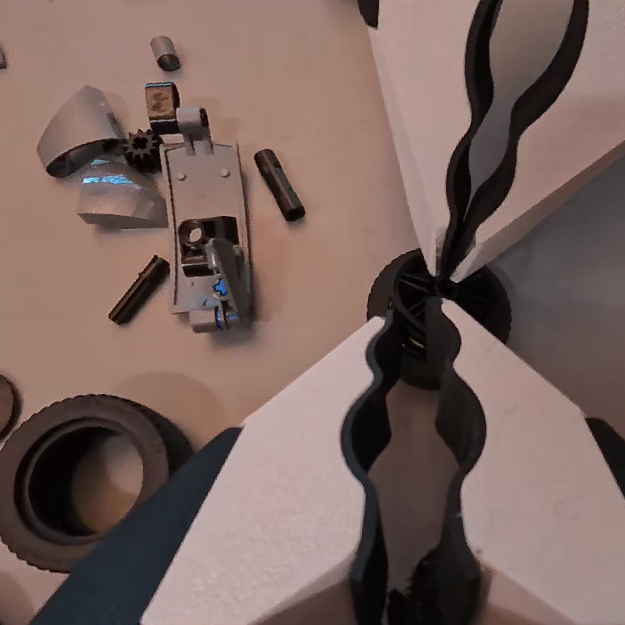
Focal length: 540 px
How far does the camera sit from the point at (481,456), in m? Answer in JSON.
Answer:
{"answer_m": 0.081}
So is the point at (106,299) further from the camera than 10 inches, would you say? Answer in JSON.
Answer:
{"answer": false}
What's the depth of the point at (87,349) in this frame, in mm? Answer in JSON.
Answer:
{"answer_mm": 178}
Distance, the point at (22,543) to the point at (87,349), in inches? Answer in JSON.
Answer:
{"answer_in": 2.3}
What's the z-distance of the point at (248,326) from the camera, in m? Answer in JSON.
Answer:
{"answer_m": 0.175}
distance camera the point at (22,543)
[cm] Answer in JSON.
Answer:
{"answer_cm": 13.7}
